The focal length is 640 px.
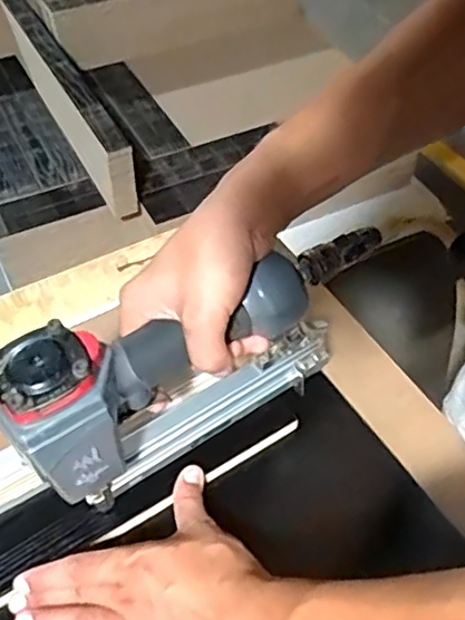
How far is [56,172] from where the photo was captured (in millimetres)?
1516

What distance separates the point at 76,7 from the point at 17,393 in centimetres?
158.4

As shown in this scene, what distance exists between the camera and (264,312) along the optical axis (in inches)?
15.94

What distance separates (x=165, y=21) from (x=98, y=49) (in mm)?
223

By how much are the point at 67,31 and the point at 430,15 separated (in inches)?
58.27

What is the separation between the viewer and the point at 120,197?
4.569 feet

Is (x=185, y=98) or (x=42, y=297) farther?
(x=185, y=98)

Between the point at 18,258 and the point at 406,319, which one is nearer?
the point at 18,258

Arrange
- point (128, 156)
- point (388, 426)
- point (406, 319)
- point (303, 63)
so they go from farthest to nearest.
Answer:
point (303, 63), point (406, 319), point (128, 156), point (388, 426)

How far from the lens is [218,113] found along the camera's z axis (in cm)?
170.5

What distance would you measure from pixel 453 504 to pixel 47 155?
1326mm

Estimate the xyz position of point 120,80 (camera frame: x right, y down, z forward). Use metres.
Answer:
(-0.314, -0.645, 1.790)

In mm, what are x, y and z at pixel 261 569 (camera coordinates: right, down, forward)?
(18, 162, 409)

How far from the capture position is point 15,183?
1.476 meters

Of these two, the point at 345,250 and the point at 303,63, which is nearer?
the point at 345,250

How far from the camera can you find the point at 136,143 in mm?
1594

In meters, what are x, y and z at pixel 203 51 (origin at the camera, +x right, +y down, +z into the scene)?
(-0.092, -0.816, 2.002)

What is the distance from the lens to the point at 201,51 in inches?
78.56

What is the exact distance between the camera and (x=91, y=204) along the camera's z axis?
1470 millimetres

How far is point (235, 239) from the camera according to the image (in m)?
0.371

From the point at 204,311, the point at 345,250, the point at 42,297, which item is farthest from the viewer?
the point at 42,297

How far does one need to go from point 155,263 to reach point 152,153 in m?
1.253

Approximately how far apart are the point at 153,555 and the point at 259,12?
6.379 ft
